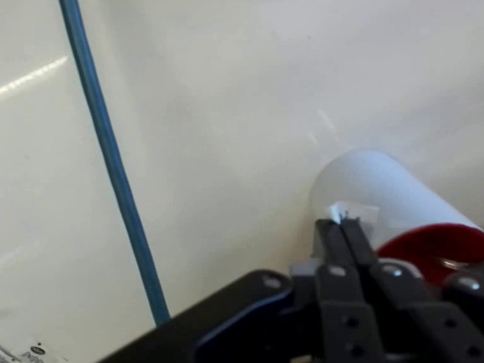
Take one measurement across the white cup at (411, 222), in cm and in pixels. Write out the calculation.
Actual size ≈ 11.5 cm
Edge pixels: (323, 169), (476, 262)
Apparent size = √((476 - 323)² + (262 - 169)²) = 179 px
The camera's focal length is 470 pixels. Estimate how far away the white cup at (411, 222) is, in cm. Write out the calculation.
Distance from the camera = focal length · actual size / apparent size = 470 · 11.5 / 179 = 30.2 cm
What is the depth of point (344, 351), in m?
0.088
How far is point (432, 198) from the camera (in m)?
0.267
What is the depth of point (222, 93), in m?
0.297
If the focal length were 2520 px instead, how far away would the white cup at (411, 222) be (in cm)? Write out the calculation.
Distance from the camera = focal length · actual size / apparent size = 2520 · 11.5 / 179 = 161.9 cm
